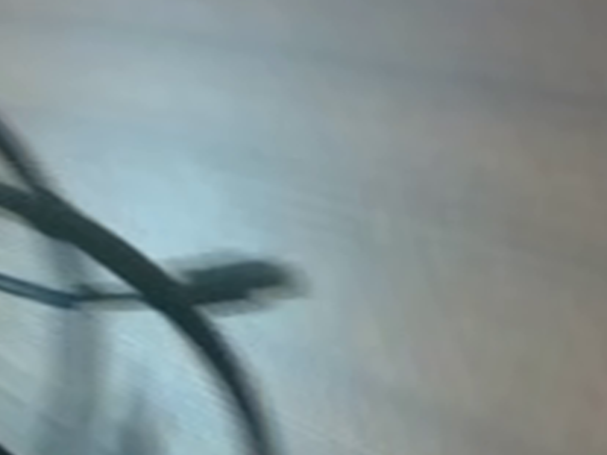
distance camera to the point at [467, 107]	13.0 in.
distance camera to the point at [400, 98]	13.4 in.
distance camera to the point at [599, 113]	12.3 in.
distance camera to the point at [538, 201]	12.1 in.
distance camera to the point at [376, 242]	12.7 in.
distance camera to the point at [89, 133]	15.2 in.
